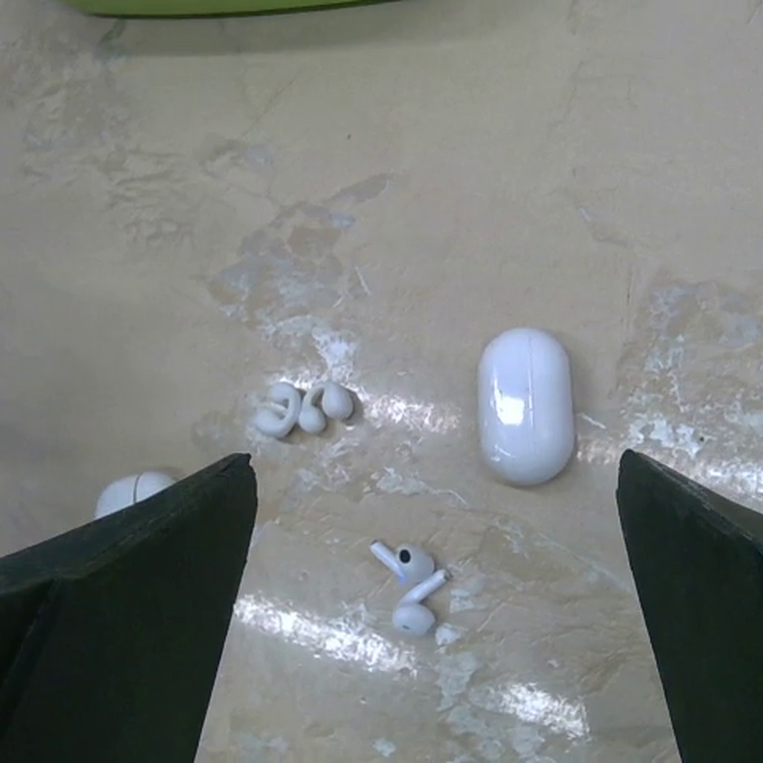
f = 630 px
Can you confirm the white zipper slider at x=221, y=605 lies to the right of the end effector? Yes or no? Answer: The camera can't see the white zipper slider from here.
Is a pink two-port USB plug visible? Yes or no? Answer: no
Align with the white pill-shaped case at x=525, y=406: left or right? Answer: right
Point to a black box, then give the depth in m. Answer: I don't see any black box in this image.
